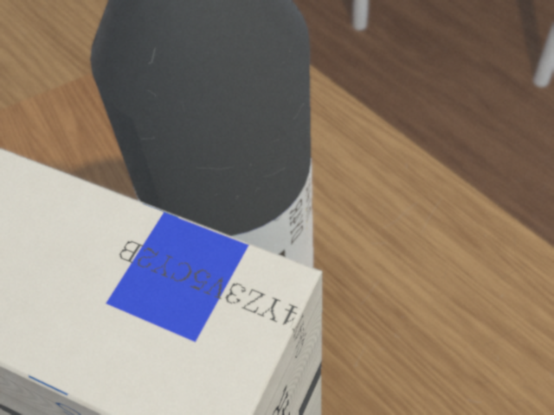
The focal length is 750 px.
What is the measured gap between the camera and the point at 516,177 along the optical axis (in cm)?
133.7

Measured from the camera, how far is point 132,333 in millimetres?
175

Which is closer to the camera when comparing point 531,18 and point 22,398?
point 22,398

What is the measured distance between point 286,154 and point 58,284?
0.151m

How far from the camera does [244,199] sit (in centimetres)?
32.1

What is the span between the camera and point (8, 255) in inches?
7.39

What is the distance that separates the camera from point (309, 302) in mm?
180

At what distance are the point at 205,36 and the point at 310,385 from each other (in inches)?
4.85

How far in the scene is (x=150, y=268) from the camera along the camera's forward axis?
0.603ft

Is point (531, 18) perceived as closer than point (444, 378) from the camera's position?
No

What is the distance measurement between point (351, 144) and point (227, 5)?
314 millimetres

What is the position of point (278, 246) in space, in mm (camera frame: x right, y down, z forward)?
(1, 19, 368)

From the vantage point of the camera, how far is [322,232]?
524 mm

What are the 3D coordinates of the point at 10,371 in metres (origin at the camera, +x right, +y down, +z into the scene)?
(-0.061, 0.037, 0.172)

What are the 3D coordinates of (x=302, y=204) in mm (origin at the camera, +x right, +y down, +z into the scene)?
(12, -1, 364)

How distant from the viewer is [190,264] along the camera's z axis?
184 mm

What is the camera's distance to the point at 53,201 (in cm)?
19.6

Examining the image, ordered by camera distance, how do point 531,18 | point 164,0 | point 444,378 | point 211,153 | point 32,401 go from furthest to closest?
point 531,18 → point 444,378 → point 211,153 → point 164,0 → point 32,401

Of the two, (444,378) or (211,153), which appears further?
(444,378)

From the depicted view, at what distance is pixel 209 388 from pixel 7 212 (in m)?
0.073

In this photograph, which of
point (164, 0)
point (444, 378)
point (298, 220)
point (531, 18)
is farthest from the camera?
point (531, 18)

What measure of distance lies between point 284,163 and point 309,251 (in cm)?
10.8

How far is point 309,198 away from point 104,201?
0.626 feet
